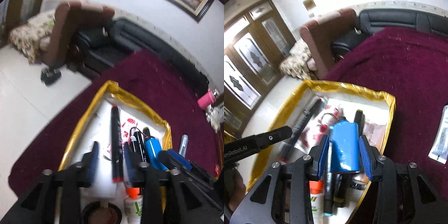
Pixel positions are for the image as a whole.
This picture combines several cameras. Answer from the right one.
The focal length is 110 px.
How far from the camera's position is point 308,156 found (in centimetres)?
7.7

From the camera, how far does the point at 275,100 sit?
2.037 m

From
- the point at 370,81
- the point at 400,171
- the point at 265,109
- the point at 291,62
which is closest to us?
the point at 400,171

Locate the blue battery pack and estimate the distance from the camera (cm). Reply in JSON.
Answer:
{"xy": [344, 146], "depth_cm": 10.5}

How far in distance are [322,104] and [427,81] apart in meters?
0.240

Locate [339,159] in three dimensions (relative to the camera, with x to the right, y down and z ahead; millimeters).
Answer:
(3, 48, 99)

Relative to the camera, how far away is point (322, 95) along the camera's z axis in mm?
223

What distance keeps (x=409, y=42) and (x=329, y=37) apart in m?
1.091

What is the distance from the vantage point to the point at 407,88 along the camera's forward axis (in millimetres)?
177

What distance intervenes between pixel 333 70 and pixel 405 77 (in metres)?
0.197

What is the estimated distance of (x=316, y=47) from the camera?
3.398ft

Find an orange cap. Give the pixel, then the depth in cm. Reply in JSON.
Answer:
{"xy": [316, 186], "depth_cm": 11.6}

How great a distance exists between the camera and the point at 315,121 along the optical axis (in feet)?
0.596

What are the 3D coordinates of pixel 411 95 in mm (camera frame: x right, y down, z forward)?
(145, -33, 166)

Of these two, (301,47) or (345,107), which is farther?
(301,47)

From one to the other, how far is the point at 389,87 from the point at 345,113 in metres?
0.108

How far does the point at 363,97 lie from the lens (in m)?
0.173

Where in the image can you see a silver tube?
(443,134)

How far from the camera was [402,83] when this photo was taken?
0.188m

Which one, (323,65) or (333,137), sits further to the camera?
(323,65)
